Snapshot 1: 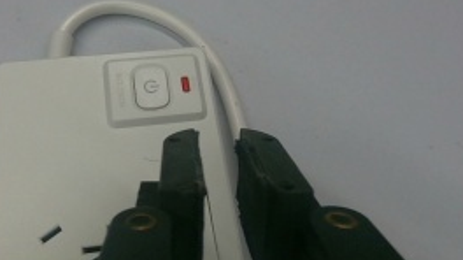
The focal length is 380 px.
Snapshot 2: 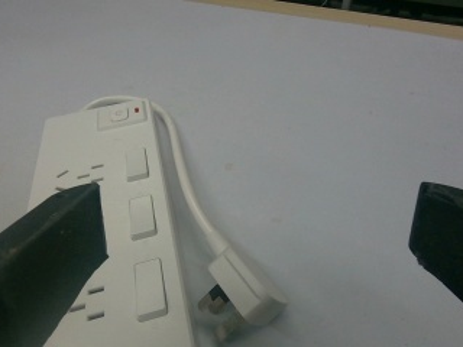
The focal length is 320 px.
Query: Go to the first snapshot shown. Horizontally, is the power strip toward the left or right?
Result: left
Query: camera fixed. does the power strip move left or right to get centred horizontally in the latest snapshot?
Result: right
